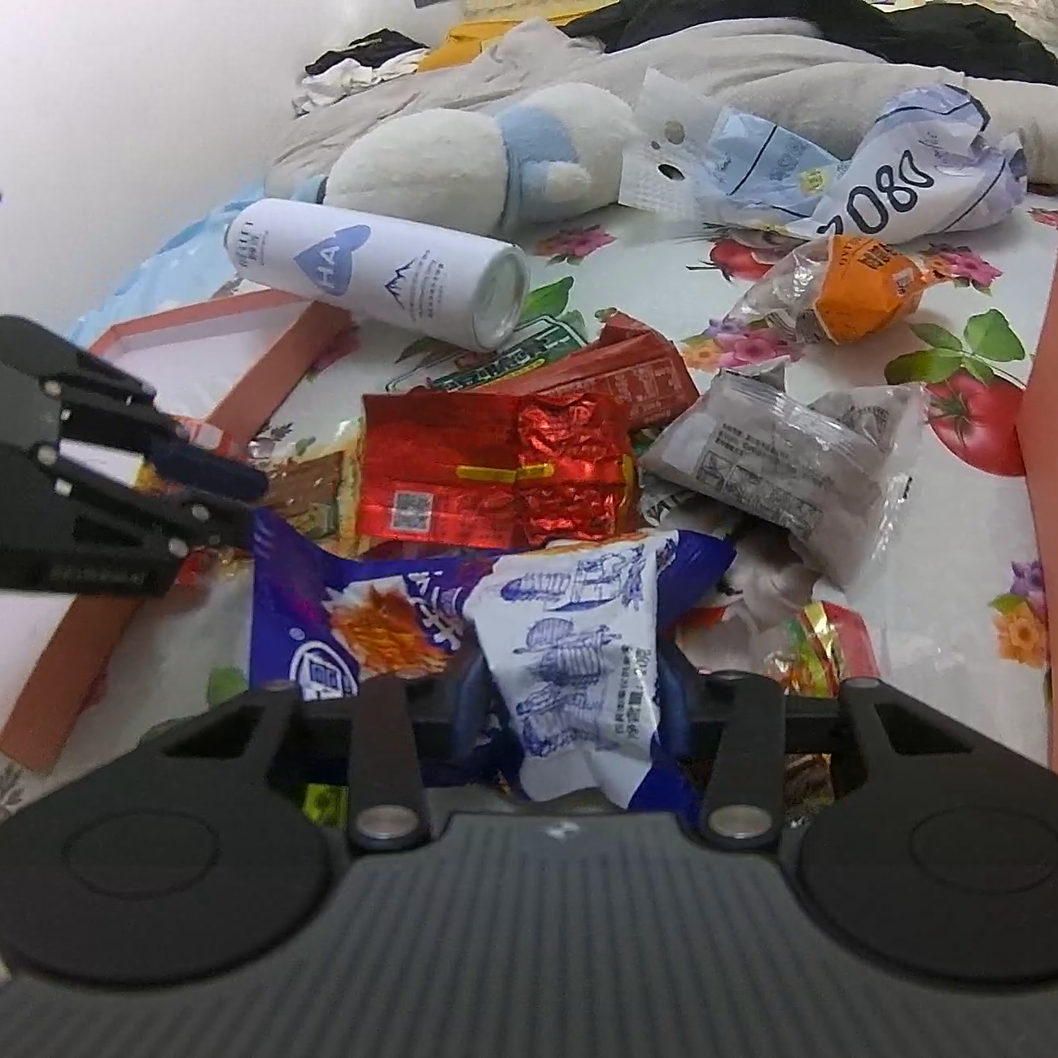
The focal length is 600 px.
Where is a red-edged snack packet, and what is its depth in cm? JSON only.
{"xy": [454, 468], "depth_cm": 20.9}
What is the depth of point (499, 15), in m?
1.333
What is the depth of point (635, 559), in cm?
14.2
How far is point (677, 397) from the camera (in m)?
0.233
